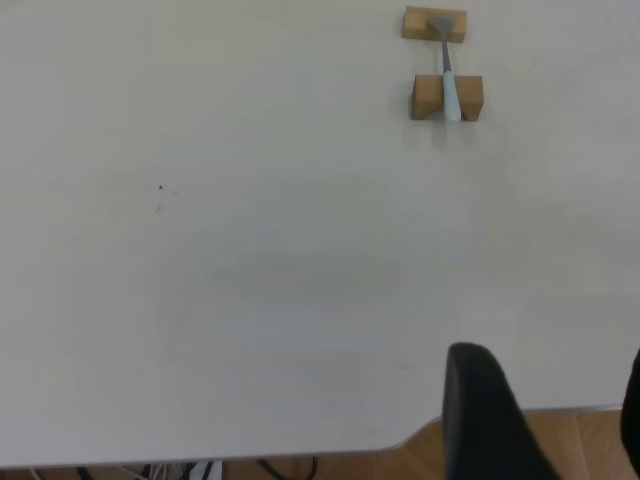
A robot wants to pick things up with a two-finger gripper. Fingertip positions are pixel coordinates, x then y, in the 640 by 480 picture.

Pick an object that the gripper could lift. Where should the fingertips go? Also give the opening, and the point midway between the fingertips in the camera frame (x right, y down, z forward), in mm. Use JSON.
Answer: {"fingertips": [[399, 103], [490, 122]], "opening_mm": 85, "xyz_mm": [109, -125, 568]}

